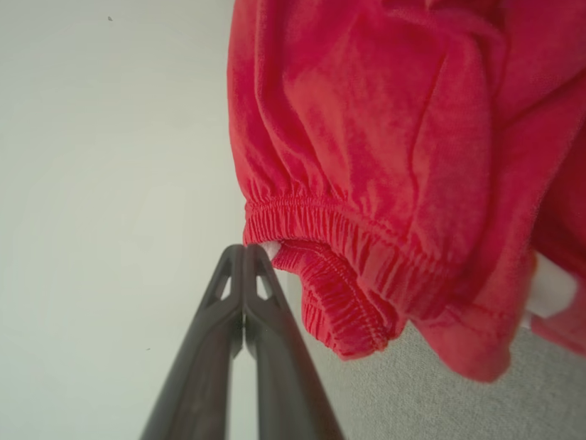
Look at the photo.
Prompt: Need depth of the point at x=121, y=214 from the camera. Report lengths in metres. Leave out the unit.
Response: 0.496

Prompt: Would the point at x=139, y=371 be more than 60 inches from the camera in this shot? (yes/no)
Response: no

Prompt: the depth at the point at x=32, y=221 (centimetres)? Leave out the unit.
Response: 45.8

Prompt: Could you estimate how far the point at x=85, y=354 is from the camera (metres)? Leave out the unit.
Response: 0.534

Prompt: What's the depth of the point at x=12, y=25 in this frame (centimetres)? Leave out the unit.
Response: 38.2

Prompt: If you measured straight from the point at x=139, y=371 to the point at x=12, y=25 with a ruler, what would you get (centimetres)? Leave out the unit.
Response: 55.6

